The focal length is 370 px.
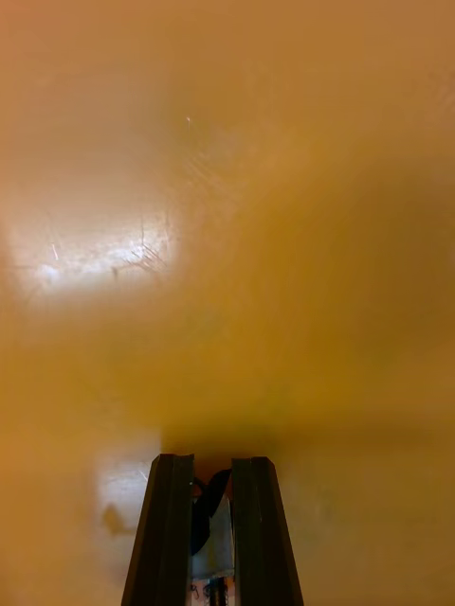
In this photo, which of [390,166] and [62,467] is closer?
[390,166]

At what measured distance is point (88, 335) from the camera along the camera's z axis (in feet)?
0.32

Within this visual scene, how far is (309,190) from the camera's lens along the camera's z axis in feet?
0.28

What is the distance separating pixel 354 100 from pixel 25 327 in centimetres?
9.8

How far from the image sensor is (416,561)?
0.342 feet

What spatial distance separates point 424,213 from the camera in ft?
0.28

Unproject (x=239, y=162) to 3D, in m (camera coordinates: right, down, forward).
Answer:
(0.005, -0.031, 0.086)

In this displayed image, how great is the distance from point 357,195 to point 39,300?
0.274ft

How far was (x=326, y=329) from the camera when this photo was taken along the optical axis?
9.3 centimetres

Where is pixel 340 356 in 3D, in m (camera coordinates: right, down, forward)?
(0.031, 0.016, 0.094)

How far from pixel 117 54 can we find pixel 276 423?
9.8cm

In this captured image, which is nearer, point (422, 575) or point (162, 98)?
point (162, 98)

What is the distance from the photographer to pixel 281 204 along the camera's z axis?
8.7 cm

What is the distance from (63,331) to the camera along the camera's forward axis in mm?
98

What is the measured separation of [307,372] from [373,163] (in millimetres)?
53

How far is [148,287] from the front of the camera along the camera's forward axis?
0.09m

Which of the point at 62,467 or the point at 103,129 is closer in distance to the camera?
the point at 103,129
